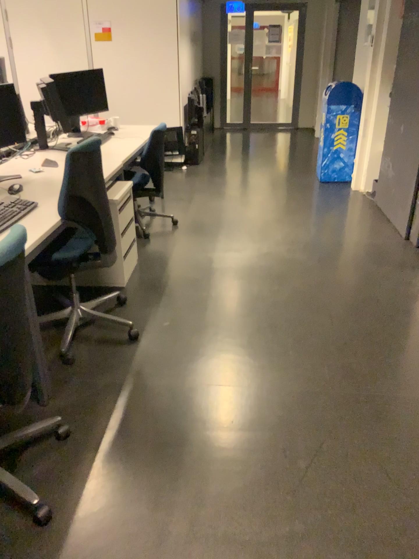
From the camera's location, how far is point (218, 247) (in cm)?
377

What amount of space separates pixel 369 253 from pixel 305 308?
1.07m

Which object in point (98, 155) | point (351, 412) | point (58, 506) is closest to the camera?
point (58, 506)

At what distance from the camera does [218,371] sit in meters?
2.32

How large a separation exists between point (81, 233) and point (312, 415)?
1392 mm

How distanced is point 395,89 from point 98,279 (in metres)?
3.10

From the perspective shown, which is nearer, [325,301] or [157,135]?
[325,301]

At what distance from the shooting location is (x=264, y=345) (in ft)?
8.28

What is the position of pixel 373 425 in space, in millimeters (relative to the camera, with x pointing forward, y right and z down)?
(1979, 696, 644)

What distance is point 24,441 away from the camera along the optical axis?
5.89 feet

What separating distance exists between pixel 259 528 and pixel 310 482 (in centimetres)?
27

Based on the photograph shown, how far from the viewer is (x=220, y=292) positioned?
10.0 feet

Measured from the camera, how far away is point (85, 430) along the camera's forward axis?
6.45 feet

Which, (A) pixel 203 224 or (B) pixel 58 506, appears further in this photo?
(A) pixel 203 224

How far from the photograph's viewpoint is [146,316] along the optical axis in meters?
2.80

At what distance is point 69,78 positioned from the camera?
3.93m

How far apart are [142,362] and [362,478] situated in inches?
45.9

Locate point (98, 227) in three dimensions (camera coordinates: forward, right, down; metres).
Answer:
(2.33, -0.55, -0.23)

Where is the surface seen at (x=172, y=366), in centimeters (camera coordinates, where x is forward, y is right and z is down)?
(236, -18, 47)

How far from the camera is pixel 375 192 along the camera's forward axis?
466cm

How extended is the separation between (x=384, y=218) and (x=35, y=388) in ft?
11.5

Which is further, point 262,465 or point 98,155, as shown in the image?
point 98,155

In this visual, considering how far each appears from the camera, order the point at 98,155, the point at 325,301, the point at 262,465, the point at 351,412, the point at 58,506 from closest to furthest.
the point at 58,506
the point at 262,465
the point at 351,412
the point at 98,155
the point at 325,301
